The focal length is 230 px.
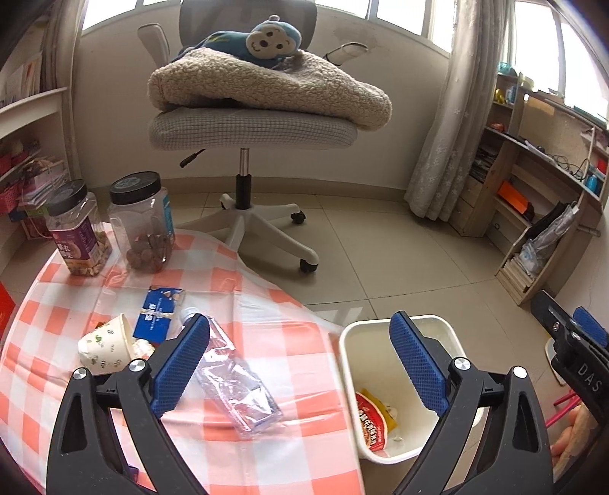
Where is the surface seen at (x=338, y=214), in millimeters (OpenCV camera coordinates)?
(198, -192, 1166)

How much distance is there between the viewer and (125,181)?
30.2 centimetres

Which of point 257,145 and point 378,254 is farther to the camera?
point 378,254

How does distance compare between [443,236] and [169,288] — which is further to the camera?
[443,236]

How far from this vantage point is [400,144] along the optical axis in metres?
1.196

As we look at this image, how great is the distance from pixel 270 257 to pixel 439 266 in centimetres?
76.4

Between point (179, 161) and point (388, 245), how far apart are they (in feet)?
3.648

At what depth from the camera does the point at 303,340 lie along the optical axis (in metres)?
0.313

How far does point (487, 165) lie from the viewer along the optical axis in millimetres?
976

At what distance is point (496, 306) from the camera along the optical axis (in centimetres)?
77.9

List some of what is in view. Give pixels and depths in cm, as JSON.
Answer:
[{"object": "bottle", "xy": [236, 377], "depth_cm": 21.6}]

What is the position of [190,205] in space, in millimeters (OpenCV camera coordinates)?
(-543, -232, 1058)

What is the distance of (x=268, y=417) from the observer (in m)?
0.183

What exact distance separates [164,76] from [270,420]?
546 mm

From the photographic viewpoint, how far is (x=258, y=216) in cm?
76.4

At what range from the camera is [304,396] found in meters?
0.248

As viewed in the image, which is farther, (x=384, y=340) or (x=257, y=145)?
(x=257, y=145)

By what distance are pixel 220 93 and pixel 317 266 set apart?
595mm
